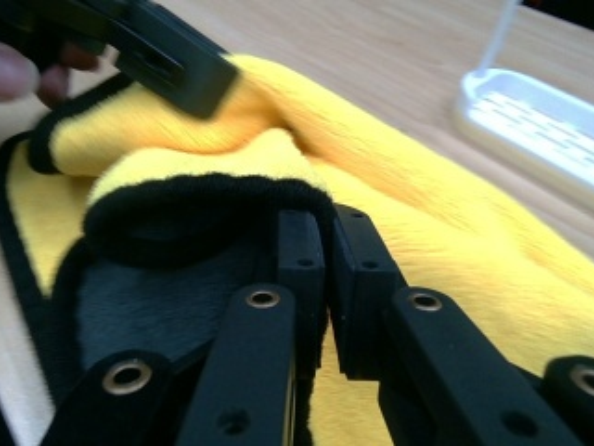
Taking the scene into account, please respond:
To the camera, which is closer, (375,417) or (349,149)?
(375,417)

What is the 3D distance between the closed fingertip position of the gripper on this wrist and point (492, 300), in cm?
5.1

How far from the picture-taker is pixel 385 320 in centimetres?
7.2

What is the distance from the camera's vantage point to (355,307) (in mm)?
76

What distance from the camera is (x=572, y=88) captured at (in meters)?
0.34

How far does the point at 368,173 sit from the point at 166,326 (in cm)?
9.8

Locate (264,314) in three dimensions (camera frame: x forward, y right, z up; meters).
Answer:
(0.064, -0.005, -0.015)

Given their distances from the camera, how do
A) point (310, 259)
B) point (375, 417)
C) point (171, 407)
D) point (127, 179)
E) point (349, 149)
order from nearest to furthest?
point (171, 407) < point (310, 259) < point (127, 179) < point (375, 417) < point (349, 149)

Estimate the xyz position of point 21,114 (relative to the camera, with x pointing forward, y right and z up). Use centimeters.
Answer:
(24.1, -16.9, 6.7)

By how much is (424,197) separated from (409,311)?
0.364 feet

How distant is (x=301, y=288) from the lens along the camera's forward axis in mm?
76

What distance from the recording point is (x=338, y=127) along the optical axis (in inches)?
6.36

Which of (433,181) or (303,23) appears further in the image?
(303,23)

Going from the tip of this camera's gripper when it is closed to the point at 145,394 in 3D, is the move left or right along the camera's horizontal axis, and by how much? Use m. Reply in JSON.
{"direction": "left", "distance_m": 0.026}

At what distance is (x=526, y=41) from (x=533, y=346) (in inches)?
15.87

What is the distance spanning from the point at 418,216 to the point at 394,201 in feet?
0.06

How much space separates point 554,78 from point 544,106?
10.3cm

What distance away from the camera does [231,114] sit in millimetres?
153

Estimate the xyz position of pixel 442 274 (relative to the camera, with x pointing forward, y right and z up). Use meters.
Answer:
(0.118, 0.042, -0.015)

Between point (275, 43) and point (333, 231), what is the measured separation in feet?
0.93

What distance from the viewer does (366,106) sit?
28.2 centimetres

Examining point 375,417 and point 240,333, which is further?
point 375,417

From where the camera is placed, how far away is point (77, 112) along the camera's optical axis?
0.16 m

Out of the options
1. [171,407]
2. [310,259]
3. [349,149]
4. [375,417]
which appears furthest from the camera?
[349,149]

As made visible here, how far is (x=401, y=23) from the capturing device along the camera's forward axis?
1.318 ft

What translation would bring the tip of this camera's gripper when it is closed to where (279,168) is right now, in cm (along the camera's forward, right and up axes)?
(0.2, -1.1, 2.2)

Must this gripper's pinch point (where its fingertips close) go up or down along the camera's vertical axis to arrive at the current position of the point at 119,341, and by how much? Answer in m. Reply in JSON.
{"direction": "down", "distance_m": 0.031}
